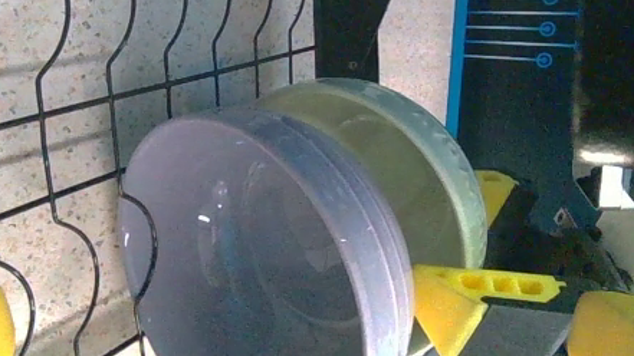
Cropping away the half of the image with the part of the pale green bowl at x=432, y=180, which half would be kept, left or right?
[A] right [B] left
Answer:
[B]
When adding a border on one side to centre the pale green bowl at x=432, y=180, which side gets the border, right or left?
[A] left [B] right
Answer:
[B]
